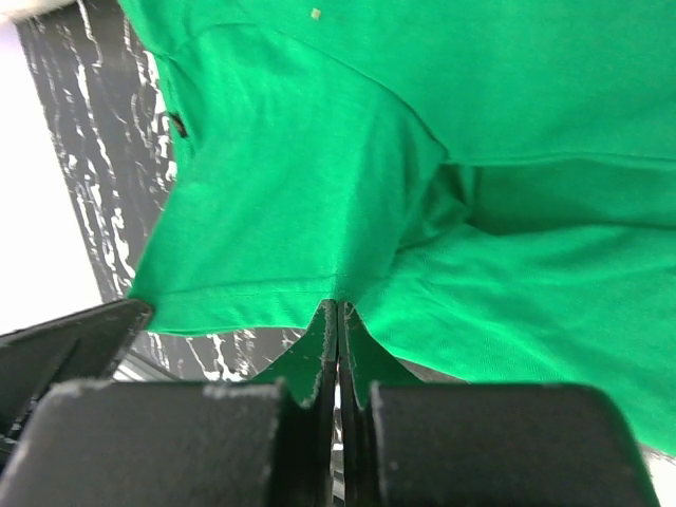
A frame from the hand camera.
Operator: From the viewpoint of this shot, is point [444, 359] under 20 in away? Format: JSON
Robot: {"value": true}
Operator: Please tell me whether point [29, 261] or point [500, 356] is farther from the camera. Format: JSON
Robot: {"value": "point [29, 261]"}
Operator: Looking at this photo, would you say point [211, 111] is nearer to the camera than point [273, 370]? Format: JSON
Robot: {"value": false}
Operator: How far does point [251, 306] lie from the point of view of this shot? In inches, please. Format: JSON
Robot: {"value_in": 8.8}
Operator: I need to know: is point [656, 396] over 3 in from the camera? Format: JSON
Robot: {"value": true}
